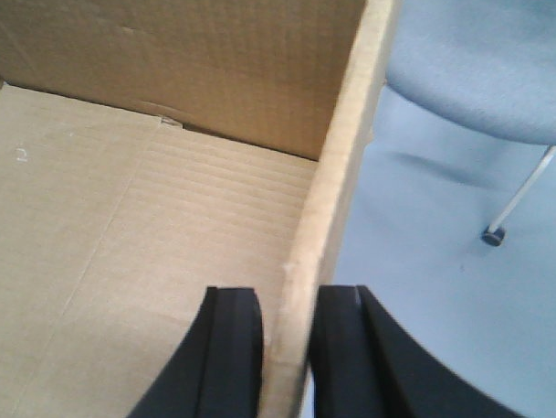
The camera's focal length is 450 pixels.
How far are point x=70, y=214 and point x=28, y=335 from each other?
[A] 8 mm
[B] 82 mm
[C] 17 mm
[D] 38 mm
B
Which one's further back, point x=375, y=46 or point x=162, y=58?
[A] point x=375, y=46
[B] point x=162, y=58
B
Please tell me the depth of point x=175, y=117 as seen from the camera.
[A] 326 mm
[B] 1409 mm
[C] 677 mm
A
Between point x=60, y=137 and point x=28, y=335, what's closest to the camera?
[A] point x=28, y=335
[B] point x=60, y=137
A
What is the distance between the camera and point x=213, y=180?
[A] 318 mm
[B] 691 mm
A
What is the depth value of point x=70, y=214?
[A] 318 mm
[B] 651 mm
A
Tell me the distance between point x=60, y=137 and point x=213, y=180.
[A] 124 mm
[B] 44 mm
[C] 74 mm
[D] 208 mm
A
